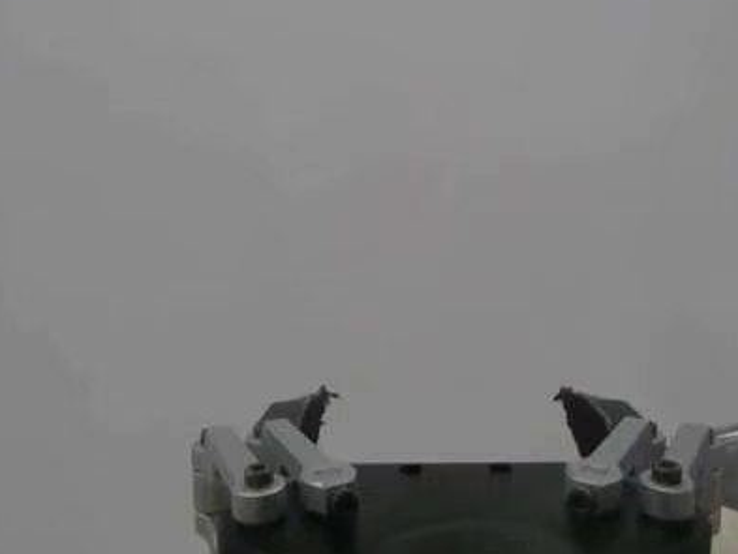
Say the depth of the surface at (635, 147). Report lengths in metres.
0.734

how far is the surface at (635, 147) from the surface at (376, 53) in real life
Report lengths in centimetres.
33.5

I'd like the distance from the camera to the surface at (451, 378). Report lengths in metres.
0.672

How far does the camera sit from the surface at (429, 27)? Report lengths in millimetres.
714

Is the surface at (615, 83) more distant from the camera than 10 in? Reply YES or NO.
YES

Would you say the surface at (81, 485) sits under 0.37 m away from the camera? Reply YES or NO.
NO

